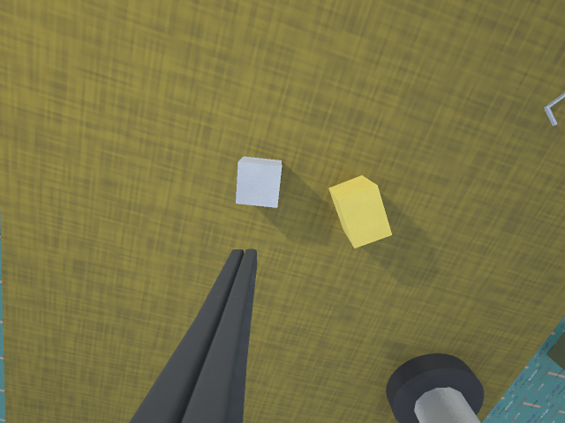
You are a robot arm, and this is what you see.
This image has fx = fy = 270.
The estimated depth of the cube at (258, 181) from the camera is 181mm.
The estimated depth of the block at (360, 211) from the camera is 182mm.
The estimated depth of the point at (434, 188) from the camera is 214mm.
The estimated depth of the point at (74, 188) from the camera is 210mm.
